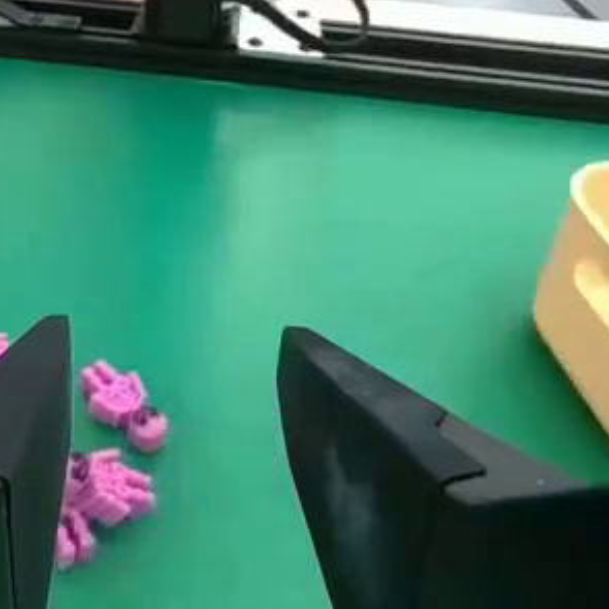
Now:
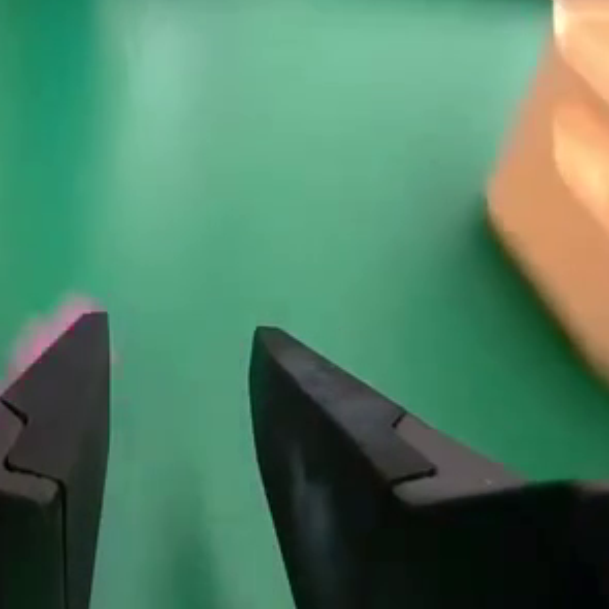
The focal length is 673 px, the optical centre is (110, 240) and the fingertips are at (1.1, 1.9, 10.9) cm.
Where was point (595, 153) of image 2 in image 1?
[603, 277]
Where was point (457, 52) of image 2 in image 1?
[519, 181]
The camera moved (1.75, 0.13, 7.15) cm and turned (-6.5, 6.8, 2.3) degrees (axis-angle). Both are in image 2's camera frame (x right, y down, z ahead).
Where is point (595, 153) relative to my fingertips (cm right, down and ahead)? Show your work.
Match in image 1: (603, 277)
Lens distortion: small
Corrected for the turn = (603, 277) rotated by (6.5, -6.8, -2.3) degrees = (490, 184)
Parallax in x = 490 - 595 = -105 px
Pixels from centre = 490 - 110 = 380 px
Depth = (focal length * move right - pixels from centre * move ahead) / parallax = (673 * 1.75 - 380 * 7.15) / (-105) = (1177.75 - 2717) / (-105) = -1539.25 / (-105) = 14.7 cm
Right of the camera = (x - centre x) * depth / focal length = (595 - 110) * 14.7 / 673 = 10.6 cm
Down from the camera = (y - centre y) * depth / focal length = (153 - 240) * 14.7 / 673 = -1.9 cm
From the fingertips = (right, down, depth) - fingertips = (10.6, -1.9, 14.7) - (1.1, 1.9, 10.9) = (9.5, -3.8, 3.8) cm
Would the fingertips close on that exact spot? no
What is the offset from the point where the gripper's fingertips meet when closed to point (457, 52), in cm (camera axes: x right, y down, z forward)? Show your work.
Match in image 1: (519, 181)
Lens distortion: small
Corrected for the turn = (519, 181) rotated by (6.5, -6.8, -2.3) degrees = (418, 95)
Parallax in y = 95 - 52 = 43 px
Pixels from centre = 95 - 240 = -145 px
Depth = (focal length * move down - pixels from centre * move ahead) / parallax = (673 * 0.13 - (-145) * 7.15) / 43 = (87.49 - (-1036.75)) / 43 = 1124.24 / 43 = 26.1 cm
Right of the camera = (x - centre x) * depth / focal length = (457 - 110) * 26.1 / 673 = 13.5 cm
Down from the camera = (y - centre y) * depth / focal length = (52 - 240) * 26.1 / 673 = -7.3 cm
From the fingertips = (right, down, depth) - fingertips = (13.5, -7.3, 26.1) - (1.1, 1.9, 10.9) = (12.4, -9.2, 15.2) cm
Would the fingertips close on that exact spot? no
